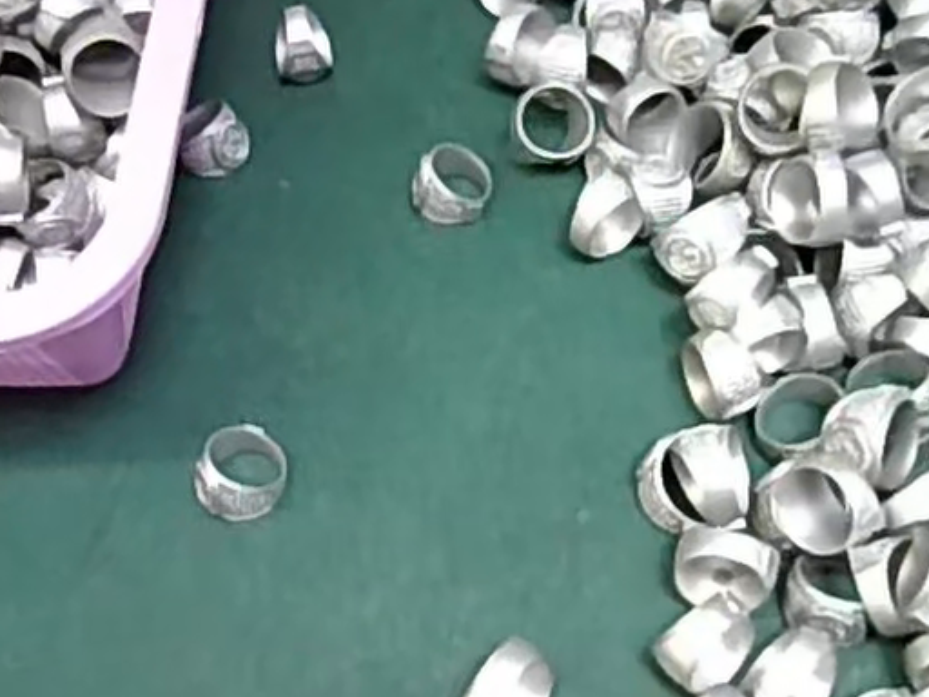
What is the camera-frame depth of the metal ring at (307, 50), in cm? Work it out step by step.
Edges: (301, 3), (301, 86)
True size parallel to the image plane ≈ 2.8 cm
Size in the image = 86 - 3 = 83 px
Focal length ≈ 1250 px
Depth = focal length · true size / size in the image = 1250 · 2.8 / 83 = 42.2 cm
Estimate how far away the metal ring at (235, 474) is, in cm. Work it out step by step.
Edges: (240, 423), (240, 524)
True size parallel to the image plane ≈ 2.8 cm
Size in the image = 524 - 423 = 101 px
Depth = focal length · true size / size in the image = 1250 · 2.8 / 101 = 34.7 cm
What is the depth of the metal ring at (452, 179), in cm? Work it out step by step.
Edges: (452, 142), (452, 227)
True size parallel to the image plane ≈ 2.7 cm
Size in the image = 227 - 142 = 85 px
Depth = focal length · true size / size in the image = 1250 · 2.7 / 85 = 39.7 cm
